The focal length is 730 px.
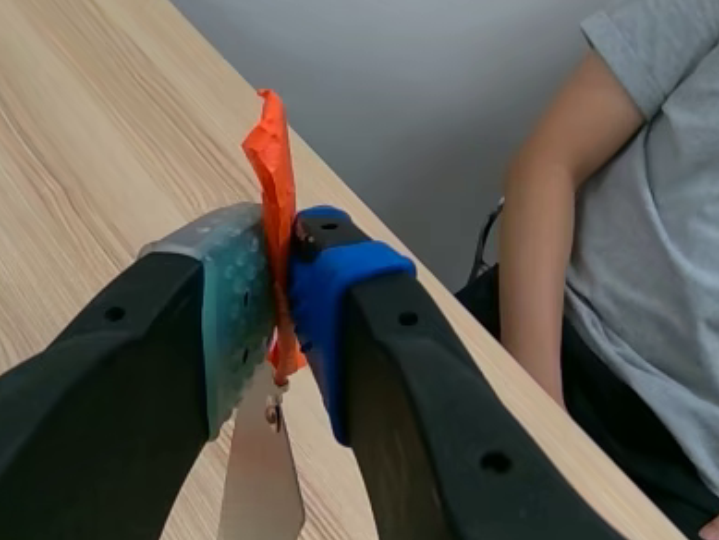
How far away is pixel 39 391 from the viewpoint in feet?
0.24

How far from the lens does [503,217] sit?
81.7cm

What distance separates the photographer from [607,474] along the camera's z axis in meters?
0.53

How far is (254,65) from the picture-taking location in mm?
980

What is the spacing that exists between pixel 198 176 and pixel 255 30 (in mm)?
421

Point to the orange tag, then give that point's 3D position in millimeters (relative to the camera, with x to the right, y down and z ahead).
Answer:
[270, 171], at (-14, -16, 113)

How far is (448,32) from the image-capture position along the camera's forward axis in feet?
3.07

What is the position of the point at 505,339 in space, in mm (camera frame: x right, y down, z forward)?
(154, 72, 776)

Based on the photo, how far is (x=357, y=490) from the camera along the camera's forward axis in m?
0.46

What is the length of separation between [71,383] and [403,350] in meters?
0.04

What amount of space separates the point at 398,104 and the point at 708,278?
0.49 metres

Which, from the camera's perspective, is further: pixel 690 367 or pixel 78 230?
pixel 690 367

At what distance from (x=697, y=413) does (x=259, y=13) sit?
69.2cm

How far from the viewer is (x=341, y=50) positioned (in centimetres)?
96.0

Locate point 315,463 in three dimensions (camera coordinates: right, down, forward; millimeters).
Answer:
(-28, 121, 465)

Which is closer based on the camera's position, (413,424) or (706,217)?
(413,424)

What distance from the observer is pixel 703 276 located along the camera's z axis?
2.342ft

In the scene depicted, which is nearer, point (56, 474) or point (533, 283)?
point (56, 474)

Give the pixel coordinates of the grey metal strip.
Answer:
[254, 516]
